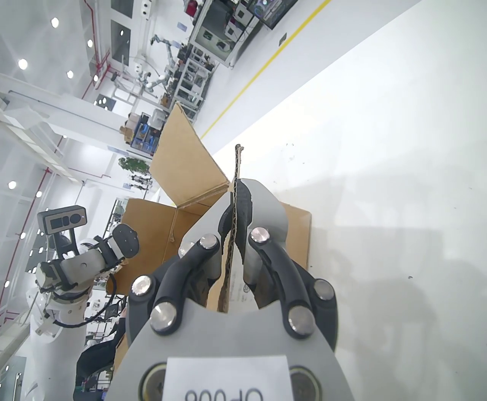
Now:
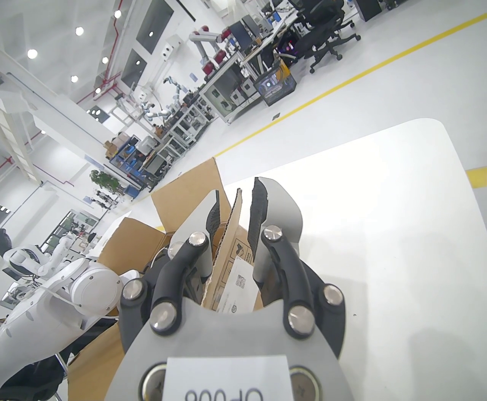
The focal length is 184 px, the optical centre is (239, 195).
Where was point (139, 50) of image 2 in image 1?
[118, 19]
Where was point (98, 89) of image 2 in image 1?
[95, 77]
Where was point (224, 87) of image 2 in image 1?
[215, 24]
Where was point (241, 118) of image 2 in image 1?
[244, 56]
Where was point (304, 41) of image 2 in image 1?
out of view
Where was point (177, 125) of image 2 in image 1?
[179, 88]
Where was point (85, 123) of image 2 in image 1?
[96, 115]
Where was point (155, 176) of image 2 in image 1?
hidden
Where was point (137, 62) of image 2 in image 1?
[121, 32]
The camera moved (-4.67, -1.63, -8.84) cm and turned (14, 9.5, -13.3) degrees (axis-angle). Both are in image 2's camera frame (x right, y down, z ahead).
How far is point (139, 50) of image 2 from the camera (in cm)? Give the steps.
Match in image 1: (118, 19)
Lens distortion: too large to triangulate
Depth ≈ 578.5 cm
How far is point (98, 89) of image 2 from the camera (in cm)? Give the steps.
Match in image 1: (95, 77)
Lens distortion: too large to triangulate
Depth ≈ 623.9 cm
